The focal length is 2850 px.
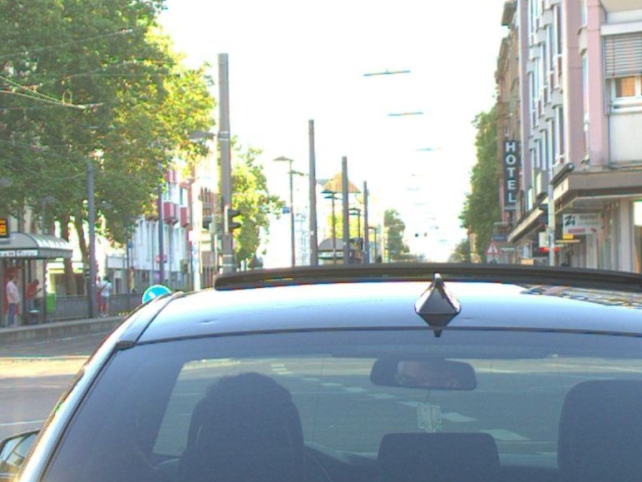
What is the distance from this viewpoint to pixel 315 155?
7634 cm

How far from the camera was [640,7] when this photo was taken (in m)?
60.8

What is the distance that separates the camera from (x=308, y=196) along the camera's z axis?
7638cm

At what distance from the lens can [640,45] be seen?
199 ft
